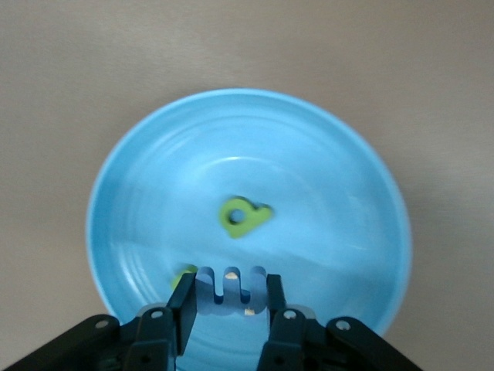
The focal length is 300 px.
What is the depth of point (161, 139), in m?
0.188
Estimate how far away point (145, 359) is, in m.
0.085
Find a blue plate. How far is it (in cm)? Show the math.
Position in the image: (265, 148)
Edges: (90, 201), (406, 215)
Size in the image = √((406 - 90)² + (215 - 201)²) = 316 px
True size ≈ 18.8 cm
Depth = focal length × true size / size in the image = 300 × 18.8 / 316 = 17.8 cm
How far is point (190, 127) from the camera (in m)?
0.186
